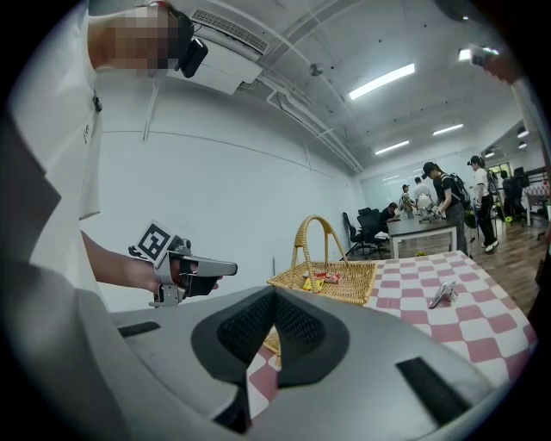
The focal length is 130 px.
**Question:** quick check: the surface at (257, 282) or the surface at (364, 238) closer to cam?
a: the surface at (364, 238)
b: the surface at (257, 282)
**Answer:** b

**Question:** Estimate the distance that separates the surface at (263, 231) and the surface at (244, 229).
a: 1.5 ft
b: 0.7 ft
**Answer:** b

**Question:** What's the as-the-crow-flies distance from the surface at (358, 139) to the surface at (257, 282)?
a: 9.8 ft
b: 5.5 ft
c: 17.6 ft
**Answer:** c

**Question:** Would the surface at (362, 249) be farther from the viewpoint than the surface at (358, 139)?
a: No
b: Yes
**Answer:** a

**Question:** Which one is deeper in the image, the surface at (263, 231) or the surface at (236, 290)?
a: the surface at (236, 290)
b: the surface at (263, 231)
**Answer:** b

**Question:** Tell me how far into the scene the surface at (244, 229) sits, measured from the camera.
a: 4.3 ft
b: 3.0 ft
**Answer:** a

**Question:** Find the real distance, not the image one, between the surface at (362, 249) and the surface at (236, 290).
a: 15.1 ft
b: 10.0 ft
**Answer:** b

